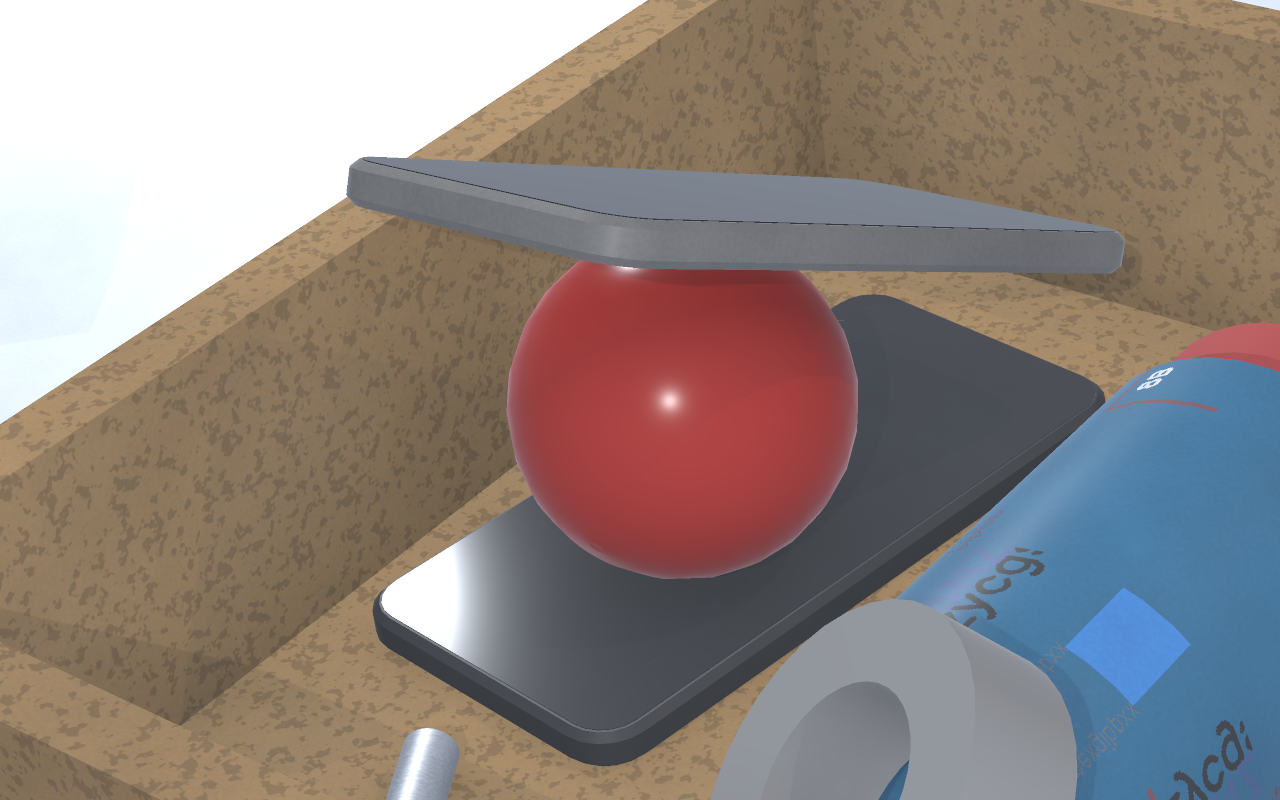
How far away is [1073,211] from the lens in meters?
0.667

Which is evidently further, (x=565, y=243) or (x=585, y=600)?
(x=585, y=600)

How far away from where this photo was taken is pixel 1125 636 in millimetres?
463

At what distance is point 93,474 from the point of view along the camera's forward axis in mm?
542

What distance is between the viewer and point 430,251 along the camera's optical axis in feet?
1.970

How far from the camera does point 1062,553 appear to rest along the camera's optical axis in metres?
0.476

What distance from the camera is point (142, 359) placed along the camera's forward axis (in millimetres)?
554

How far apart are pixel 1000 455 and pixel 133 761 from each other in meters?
0.220

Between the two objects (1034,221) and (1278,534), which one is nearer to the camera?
(1278,534)

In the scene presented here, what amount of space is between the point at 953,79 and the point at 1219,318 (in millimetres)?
78

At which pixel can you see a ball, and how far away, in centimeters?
[682,413], 54.6 centimeters

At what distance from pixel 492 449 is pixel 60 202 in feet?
0.610

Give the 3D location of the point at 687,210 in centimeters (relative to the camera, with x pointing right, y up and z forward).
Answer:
(0.8, 3.2, 51.9)

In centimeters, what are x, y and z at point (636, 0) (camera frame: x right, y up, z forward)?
(-0.1, 10.9, 83.2)

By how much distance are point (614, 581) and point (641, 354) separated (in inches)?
2.38

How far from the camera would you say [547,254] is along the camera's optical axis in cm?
63.1

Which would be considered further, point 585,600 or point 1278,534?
point 585,600

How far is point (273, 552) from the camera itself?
0.587 m
